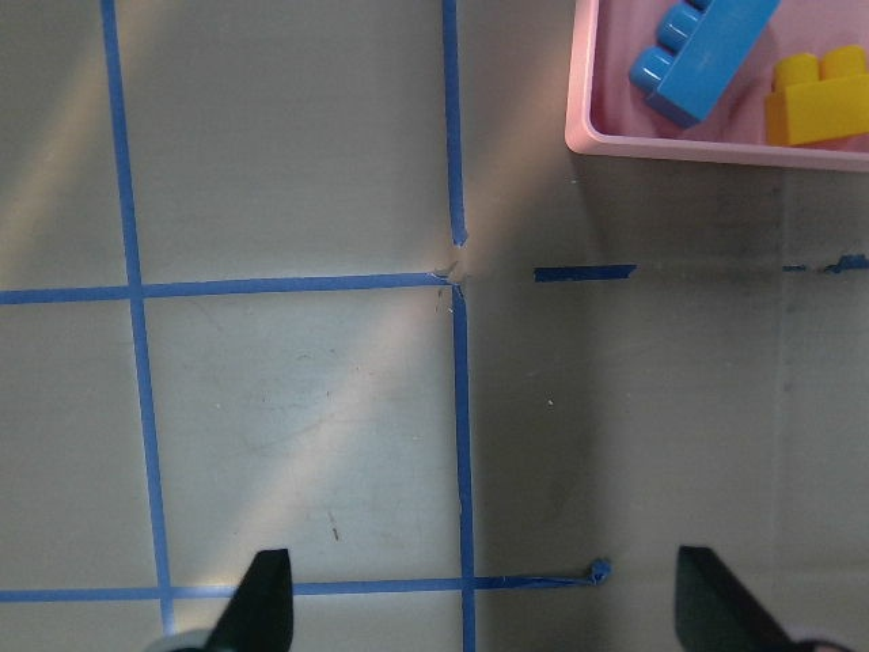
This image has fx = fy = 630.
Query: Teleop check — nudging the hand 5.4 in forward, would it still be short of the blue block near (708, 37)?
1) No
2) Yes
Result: 2
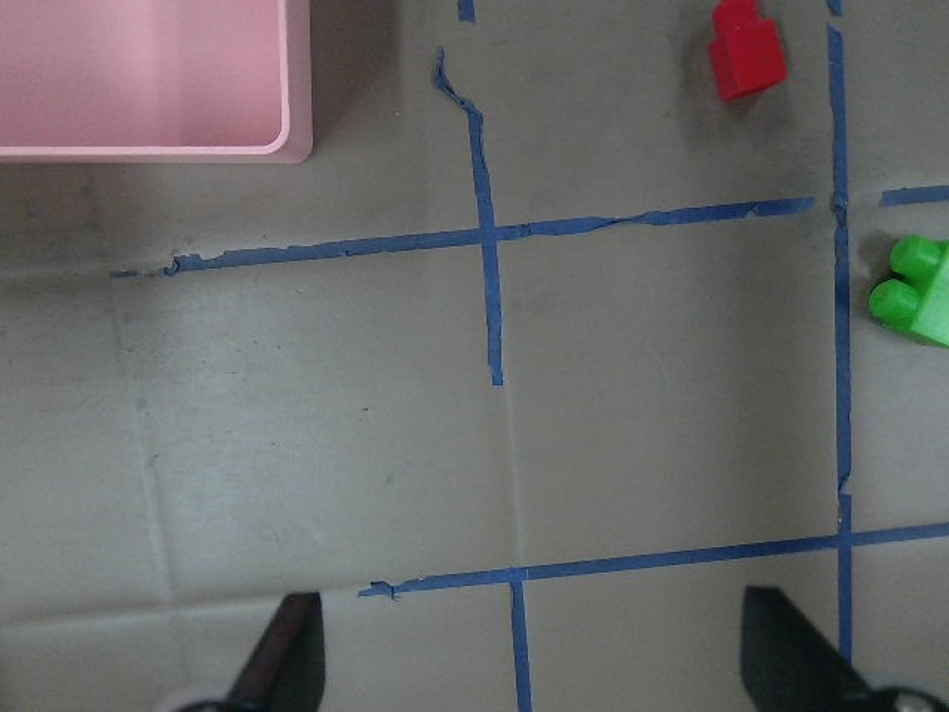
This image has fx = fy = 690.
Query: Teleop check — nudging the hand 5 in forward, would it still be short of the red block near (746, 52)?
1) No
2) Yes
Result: 2
